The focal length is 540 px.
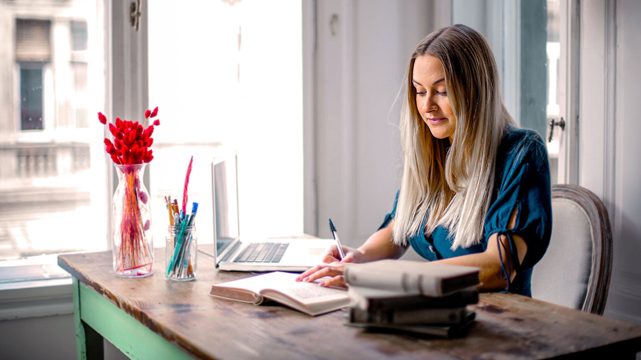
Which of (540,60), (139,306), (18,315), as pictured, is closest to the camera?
(139,306)

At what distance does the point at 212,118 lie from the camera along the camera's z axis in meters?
2.51

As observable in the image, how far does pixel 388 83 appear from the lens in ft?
9.23

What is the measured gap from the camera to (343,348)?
83cm

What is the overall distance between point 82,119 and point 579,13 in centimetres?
199

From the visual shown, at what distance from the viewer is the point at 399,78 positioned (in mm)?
2848

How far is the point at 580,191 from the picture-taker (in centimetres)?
172

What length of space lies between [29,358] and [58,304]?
0.74ft

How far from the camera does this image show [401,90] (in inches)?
115

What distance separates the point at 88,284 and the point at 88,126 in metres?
1.09

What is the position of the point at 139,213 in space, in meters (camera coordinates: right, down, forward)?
(-0.46, 0.09, 1.39)

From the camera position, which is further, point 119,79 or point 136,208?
point 119,79

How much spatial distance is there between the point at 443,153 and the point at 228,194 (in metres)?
0.69

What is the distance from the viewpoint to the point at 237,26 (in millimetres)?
2551

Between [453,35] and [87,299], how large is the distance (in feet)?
4.07

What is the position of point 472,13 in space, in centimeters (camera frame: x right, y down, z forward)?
(80, -87, 282)

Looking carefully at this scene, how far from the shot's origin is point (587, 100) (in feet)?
6.33

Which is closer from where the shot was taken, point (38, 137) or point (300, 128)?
point (38, 137)

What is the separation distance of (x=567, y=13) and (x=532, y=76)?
554 millimetres

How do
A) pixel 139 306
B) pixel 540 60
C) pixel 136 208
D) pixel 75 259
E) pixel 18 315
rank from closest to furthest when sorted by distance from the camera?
pixel 139 306 < pixel 136 208 < pixel 75 259 < pixel 18 315 < pixel 540 60

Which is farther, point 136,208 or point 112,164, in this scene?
point 112,164

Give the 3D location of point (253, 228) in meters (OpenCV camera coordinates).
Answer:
(-0.33, 0.24, 2.66)

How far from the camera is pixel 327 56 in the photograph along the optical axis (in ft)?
8.84
